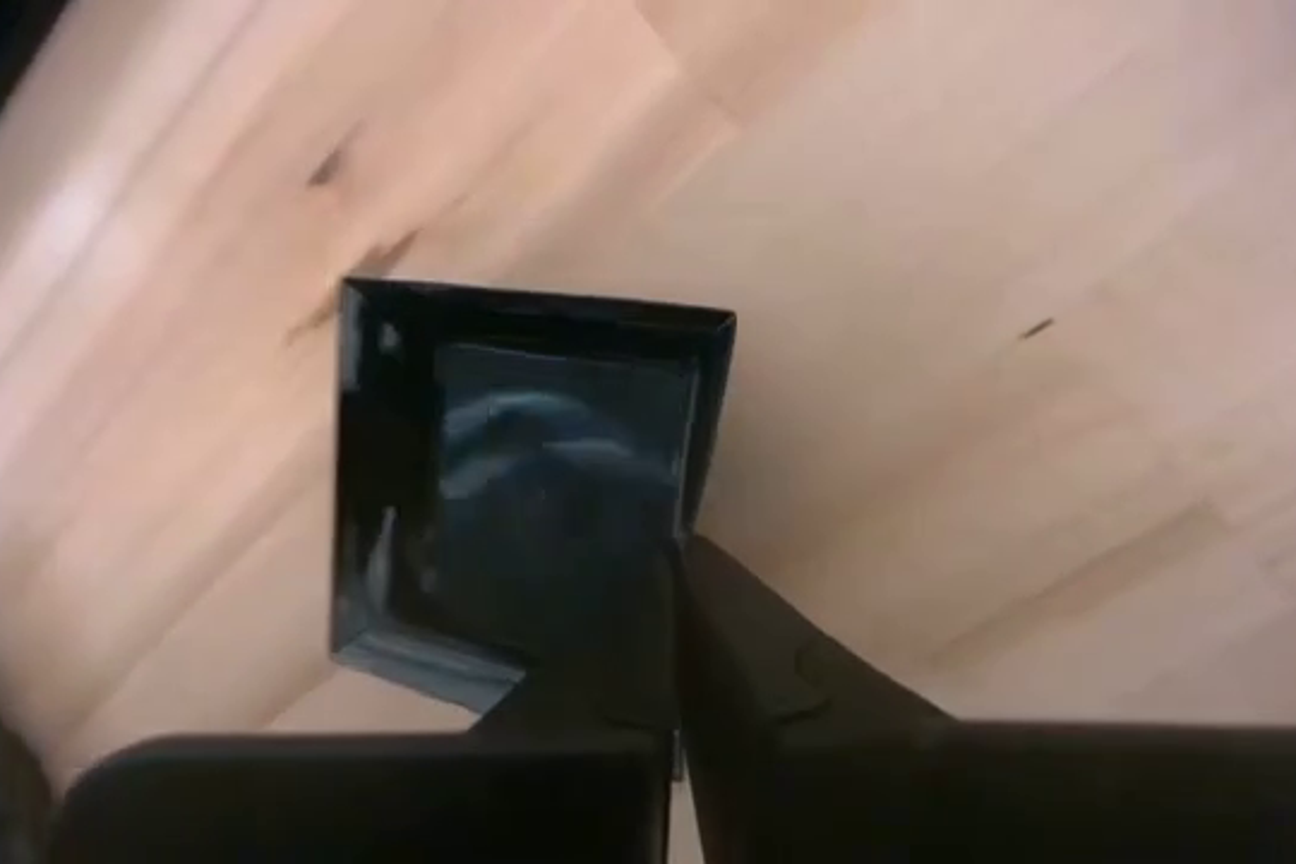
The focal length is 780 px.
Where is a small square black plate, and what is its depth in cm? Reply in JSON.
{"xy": [531, 418], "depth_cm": 10.6}
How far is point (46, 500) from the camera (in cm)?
16.7
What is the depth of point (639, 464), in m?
0.10
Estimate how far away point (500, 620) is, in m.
0.11
